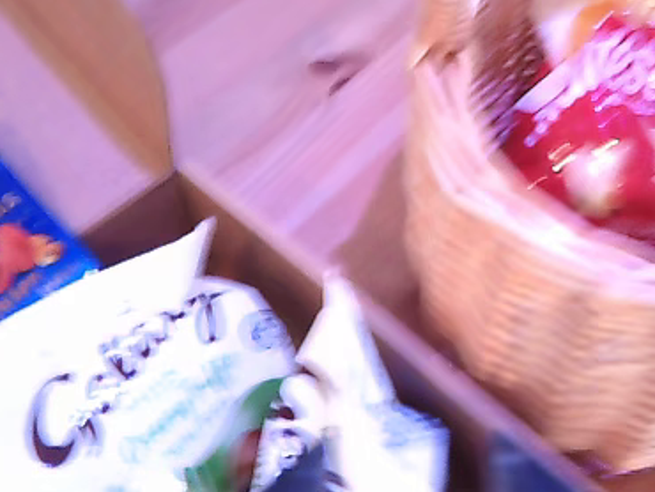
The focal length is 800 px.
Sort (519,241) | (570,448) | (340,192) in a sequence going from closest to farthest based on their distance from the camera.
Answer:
1. (519,241)
2. (570,448)
3. (340,192)

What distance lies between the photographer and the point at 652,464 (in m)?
0.275

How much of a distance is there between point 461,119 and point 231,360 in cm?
10.9

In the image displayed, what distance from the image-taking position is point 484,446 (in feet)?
0.897

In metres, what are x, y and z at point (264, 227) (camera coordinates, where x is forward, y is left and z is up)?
(0.307, 0.024, 0.007)

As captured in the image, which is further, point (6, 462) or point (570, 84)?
point (570, 84)

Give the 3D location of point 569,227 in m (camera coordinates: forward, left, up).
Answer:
(0.225, -0.069, 0.005)

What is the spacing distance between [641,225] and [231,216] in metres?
0.165

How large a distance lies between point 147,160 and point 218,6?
7.32 inches

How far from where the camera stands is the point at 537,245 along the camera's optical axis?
0.223 meters

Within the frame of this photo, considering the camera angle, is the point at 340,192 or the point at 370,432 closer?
the point at 370,432

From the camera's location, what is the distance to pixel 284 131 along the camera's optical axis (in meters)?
0.416

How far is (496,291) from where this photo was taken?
0.812 ft

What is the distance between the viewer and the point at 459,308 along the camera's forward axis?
276 millimetres

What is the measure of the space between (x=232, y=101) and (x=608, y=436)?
0.261m

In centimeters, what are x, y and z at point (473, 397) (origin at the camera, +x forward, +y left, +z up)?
(26.7, -5.0, -5.1)

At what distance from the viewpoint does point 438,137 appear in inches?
9.99

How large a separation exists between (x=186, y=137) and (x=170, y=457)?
8.17 inches

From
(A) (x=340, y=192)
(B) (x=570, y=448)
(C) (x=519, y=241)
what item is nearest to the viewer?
(C) (x=519, y=241)

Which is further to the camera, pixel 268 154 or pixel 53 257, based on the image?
pixel 268 154

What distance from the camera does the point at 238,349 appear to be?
0.271 metres

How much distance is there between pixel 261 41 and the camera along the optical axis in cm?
45.6

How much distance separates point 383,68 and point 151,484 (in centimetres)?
26.8
